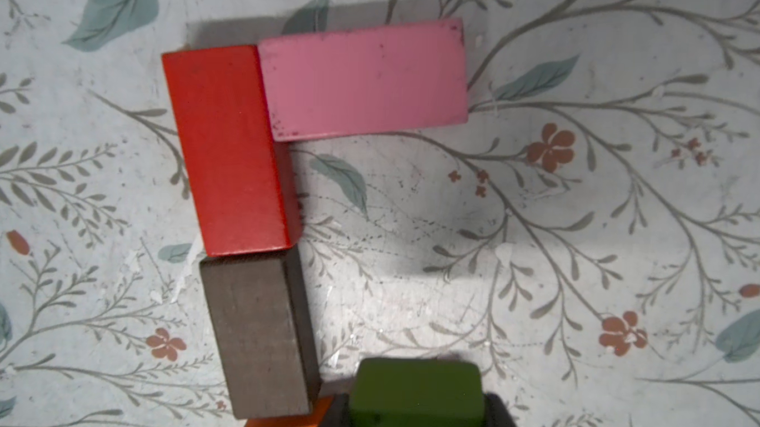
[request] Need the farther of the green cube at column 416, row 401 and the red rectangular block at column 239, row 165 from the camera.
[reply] the red rectangular block
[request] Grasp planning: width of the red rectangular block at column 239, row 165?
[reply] 2.9 centimeters
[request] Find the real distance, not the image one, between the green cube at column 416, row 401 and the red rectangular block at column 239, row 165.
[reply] 8.5 centimeters
